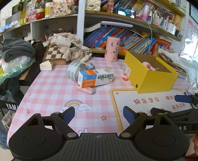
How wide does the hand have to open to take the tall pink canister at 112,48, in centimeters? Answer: Somewhere near 8.2 centimeters.
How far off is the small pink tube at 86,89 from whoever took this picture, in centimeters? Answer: Roughly 34.6 centimeters from the viewpoint.
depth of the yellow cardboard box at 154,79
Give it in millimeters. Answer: 342 millimeters, roughly.
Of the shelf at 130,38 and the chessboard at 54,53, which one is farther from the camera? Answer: Probably the shelf.
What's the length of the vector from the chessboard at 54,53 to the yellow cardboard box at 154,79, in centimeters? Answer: I get 55.3 centimeters.
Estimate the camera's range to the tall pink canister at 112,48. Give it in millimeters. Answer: Roughly 549 millimeters from the viewpoint.
